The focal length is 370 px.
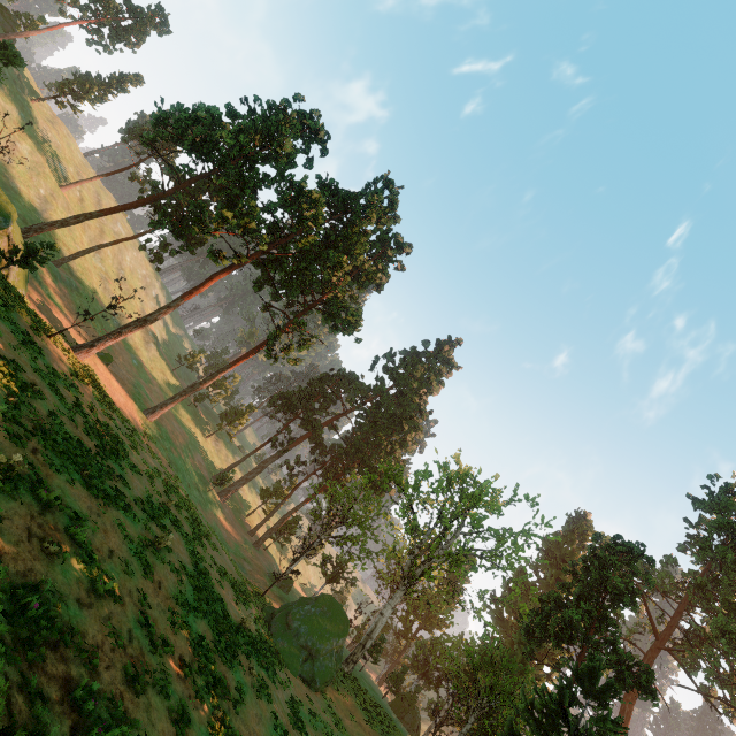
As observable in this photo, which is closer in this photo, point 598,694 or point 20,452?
point 20,452

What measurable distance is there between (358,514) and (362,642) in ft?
36.7

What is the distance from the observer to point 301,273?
3794cm

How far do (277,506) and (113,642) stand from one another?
4280cm

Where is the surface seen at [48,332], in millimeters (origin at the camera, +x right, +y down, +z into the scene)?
(-21205, -2331, 24453)

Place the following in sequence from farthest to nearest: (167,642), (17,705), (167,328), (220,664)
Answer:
(167,328)
(220,664)
(167,642)
(17,705)

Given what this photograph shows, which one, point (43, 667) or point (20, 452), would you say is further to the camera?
point (20, 452)

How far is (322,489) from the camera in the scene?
49500mm

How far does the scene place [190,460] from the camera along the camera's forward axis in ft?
139

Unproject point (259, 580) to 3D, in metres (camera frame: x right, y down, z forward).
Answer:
(-10.54, 20.58, 35.69)

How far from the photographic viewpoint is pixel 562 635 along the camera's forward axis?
28.1 metres

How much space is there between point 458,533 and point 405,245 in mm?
33804

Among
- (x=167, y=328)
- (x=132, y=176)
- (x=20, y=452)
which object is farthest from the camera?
(x=167, y=328)

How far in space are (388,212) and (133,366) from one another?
121 feet

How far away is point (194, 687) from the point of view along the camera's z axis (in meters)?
12.0

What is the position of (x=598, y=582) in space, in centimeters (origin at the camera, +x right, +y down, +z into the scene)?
(1885, 1753, 3008)

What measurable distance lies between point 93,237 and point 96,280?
1201 centimetres

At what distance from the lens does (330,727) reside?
22.7 meters

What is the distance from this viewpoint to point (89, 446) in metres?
17.1

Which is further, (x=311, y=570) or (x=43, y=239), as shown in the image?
(x=311, y=570)

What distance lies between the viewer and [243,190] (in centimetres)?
3378

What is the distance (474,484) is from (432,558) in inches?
331

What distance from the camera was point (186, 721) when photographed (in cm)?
1010
